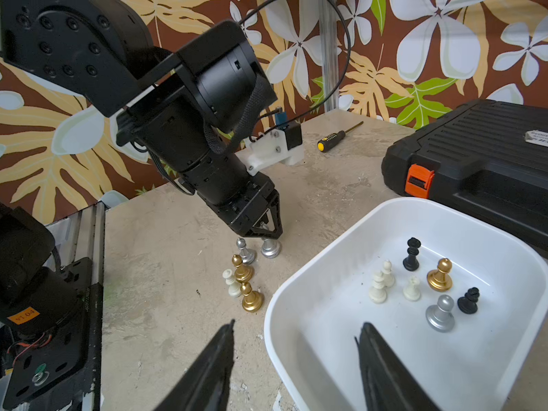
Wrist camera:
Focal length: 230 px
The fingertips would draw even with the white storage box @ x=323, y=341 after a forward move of 3.8 in.
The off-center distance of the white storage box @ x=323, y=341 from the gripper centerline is 1.1 in to the right.
